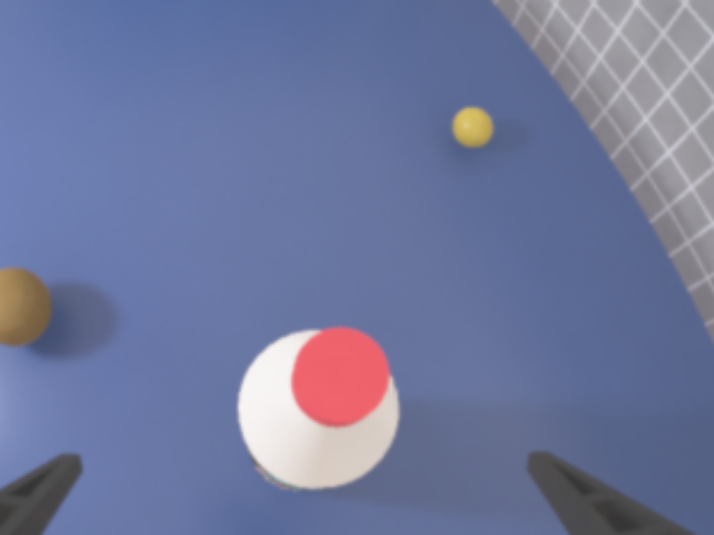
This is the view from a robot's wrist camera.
Find the distance between the spot at pixel (97, 5) and the ball at (14, 306). [cm] A rough figure will do. Digits only. -> 36
Along the viewing direction, how far away is the ball at (14, 306)? [cm] A rough figure will do. Digits only. -> 32
Estimate how far from the lens the bottle at (329, 393) is. [cm] A rough figure will do. Digits only. -> 17
How far would I have to move to get from the spot at pixel (513, 189) to the bottle at (329, 393) in a straight line? [cm] A rough figure will do. Digits only. -> 36
What's the range from the camera to the spot at pixel (513, 189)? [cm] A rough figure will do. Digits only. -> 48
Depth estimate for the spot at pixel (97, 5), please. [cm] A rough figure will do. Digits only. -> 50
